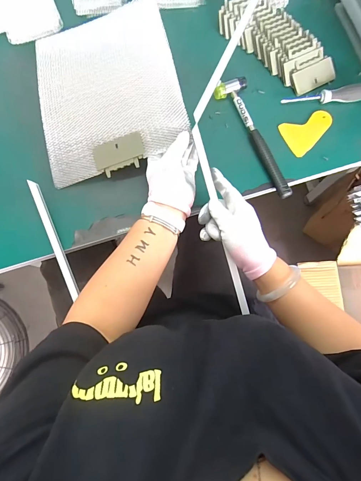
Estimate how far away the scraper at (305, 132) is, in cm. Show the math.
Opposite edges: (285, 144), (331, 115)
Real size: about 9.9 cm
Apparent size = sqrt((331 - 285)^2 + (144 - 115)^2) = 54 px
Focal length: about 280 px
Depth = focal length * real size / apparent size = 280 * 9.9 / 54 = 51.3 cm
